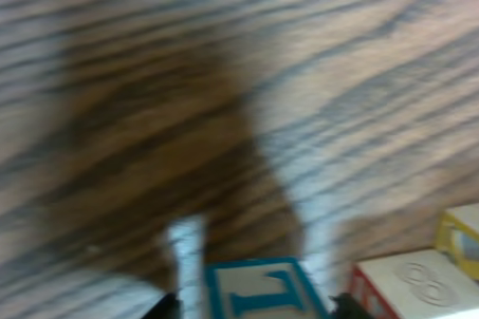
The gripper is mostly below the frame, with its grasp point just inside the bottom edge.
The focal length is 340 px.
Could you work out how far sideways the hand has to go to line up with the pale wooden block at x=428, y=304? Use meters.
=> From here, 0.050 m to the right.
